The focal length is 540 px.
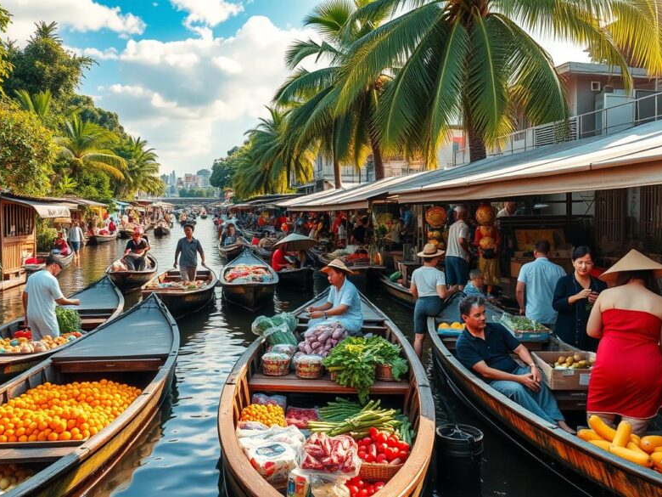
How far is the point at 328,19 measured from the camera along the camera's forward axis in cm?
2067

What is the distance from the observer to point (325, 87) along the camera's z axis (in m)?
20.9

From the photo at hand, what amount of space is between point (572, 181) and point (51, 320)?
23.6 feet

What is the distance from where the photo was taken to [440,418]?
6818 millimetres

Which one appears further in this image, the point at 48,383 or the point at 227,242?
the point at 227,242

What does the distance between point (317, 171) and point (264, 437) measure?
42436mm

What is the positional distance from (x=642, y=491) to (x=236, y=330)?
29.9 ft

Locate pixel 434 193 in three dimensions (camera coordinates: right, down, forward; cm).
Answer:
(176, -95, 944)

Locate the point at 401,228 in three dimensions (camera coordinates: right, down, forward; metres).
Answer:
(2.30, -0.64, 18.00)

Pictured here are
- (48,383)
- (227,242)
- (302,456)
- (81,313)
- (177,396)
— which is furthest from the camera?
(227,242)

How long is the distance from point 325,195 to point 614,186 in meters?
16.7

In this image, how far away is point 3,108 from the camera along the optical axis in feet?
54.8

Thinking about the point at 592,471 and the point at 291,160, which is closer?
the point at 592,471

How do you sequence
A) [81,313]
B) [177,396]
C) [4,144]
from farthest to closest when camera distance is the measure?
[4,144] → [81,313] → [177,396]

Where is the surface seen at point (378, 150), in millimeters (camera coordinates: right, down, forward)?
(1744, -3652, 20507)

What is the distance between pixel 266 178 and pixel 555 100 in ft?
108

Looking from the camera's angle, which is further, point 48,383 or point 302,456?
point 48,383

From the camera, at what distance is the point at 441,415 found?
688cm

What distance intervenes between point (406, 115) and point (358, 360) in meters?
8.52

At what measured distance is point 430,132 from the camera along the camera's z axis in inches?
487

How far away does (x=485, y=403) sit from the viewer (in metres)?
5.73

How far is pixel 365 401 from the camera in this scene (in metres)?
5.51

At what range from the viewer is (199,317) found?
1307cm
